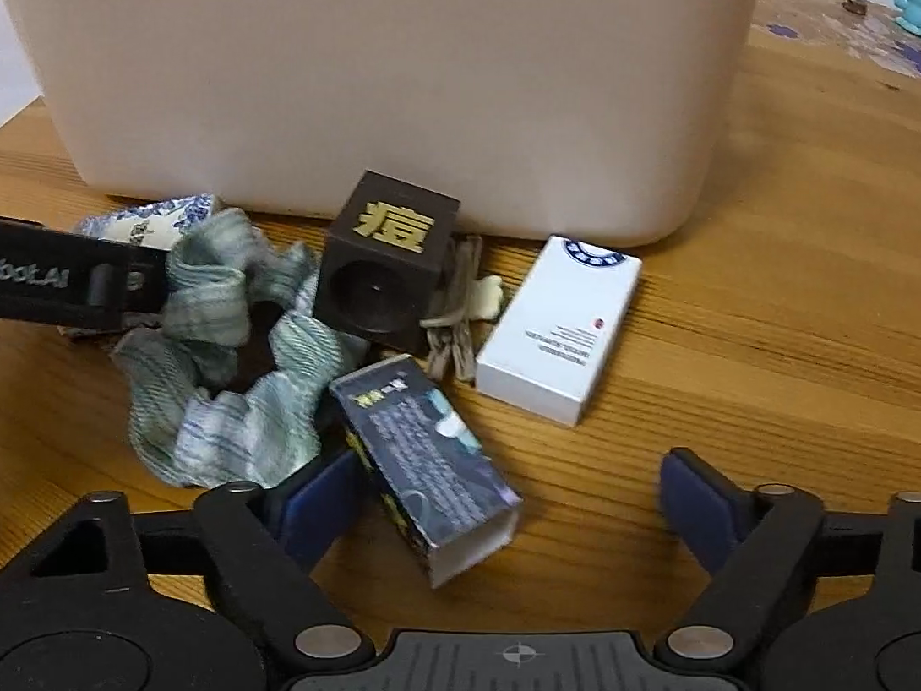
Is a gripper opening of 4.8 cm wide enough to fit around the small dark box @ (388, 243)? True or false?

true

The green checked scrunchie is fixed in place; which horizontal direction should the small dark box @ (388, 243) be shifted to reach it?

left

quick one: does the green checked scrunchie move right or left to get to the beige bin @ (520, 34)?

right

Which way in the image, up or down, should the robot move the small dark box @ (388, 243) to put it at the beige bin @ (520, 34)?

up

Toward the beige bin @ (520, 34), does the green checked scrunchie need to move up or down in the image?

up

